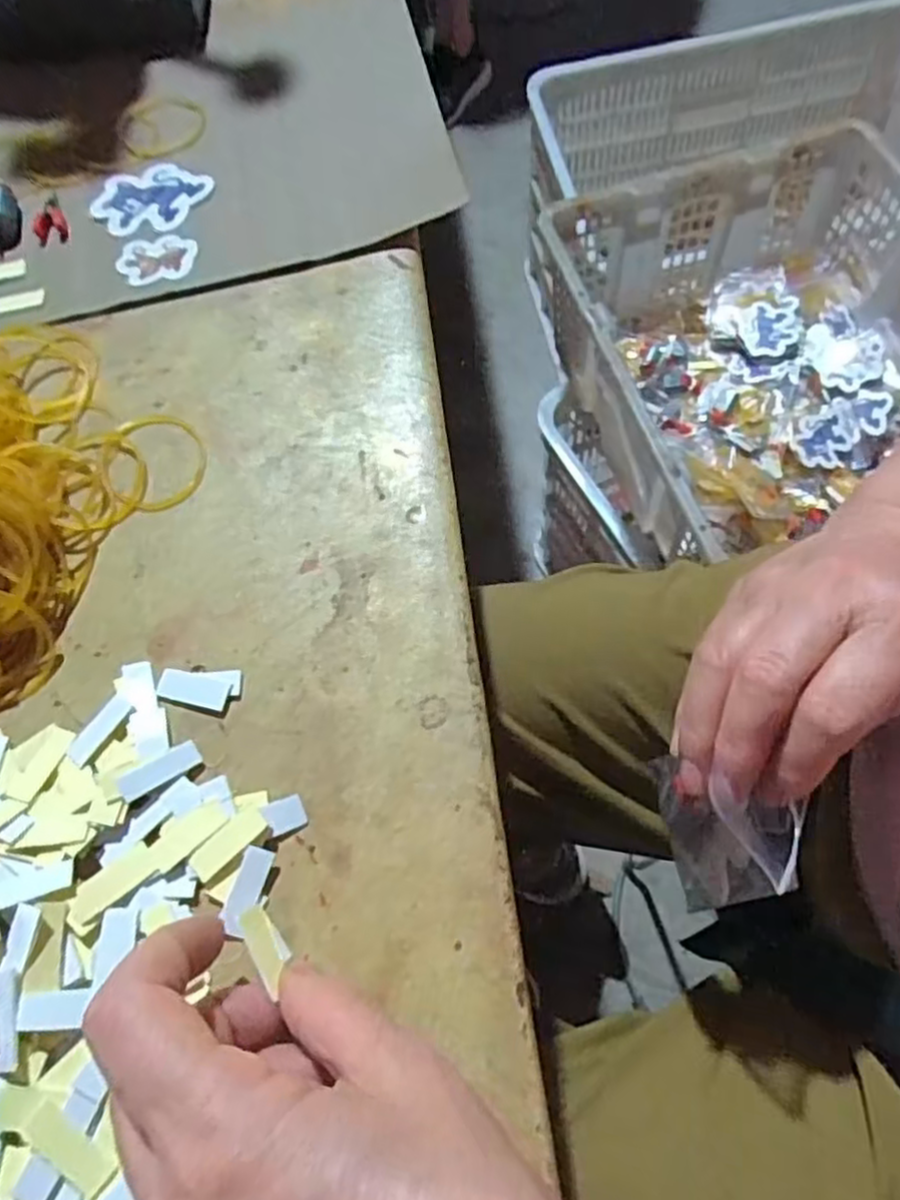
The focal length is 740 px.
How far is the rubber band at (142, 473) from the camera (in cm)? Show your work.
Endpoints: (158, 414), (158, 513)
True size ≈ 4.3 cm
Size in the image = 513 - 414 = 99 px
Distance from the camera = focal length * true size / size in the image = 740 * 4.3 / 99 = 32.1 cm
